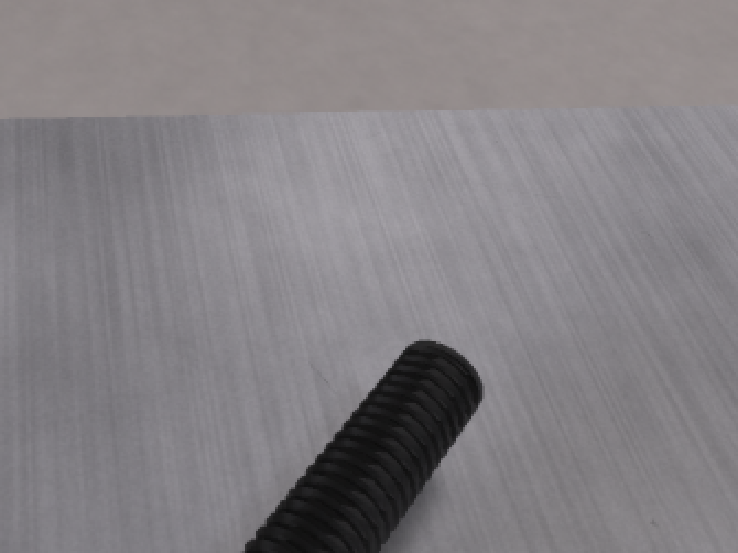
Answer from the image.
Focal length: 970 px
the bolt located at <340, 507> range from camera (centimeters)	13.8
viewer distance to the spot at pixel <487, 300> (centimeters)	20.1
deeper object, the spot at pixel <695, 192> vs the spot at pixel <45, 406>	spot at pixel <695, 192>
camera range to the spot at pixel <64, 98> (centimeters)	162.6
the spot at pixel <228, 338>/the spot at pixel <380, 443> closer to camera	spot at pixel <380, 443>
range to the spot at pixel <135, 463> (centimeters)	16.0
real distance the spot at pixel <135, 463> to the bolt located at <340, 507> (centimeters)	4.1
